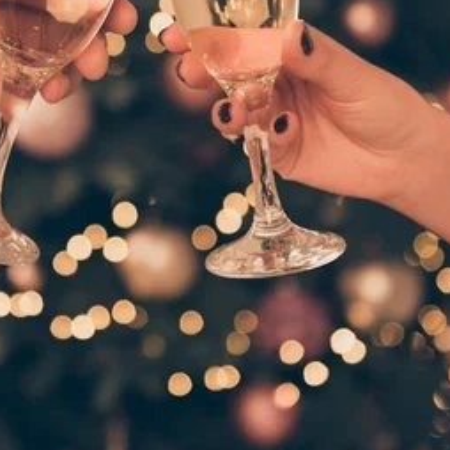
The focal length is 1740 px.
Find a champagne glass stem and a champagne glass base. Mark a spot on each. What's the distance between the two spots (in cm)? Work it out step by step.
Champagne glass stem: pixel (0, 140), depth ~ 84.4 cm
Champagne glass base: pixel (275, 254), depth ~ 82.6 cm
Gap across the image ~ 14.2 cm
Depth gap = 84.4 - 82.6 = 1.8 cm
Straight-line distance = sqrt(gap across the image**2 + depth gap**2) = sqrt(14.2**2 + 1.8**2) = 14.3 cm
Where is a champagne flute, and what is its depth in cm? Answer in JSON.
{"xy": [43, 6], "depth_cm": 80.3}
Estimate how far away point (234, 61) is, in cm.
82.4
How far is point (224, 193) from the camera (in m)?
1.263
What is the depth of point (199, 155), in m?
1.227
